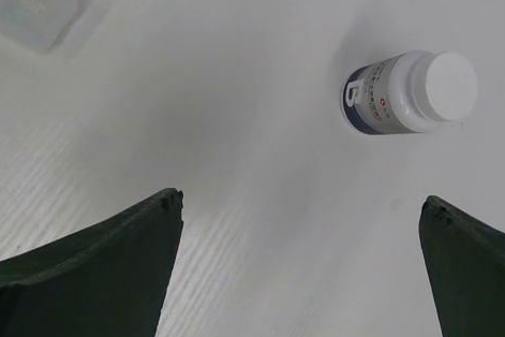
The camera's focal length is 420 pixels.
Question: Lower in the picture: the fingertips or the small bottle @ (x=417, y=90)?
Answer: The fingertips.

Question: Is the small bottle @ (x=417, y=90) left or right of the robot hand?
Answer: Right.

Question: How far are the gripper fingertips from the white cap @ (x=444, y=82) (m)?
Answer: 0.126 m.

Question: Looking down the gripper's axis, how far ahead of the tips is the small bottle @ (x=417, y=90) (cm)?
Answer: 9.3 cm.

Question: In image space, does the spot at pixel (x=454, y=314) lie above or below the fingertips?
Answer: Below.

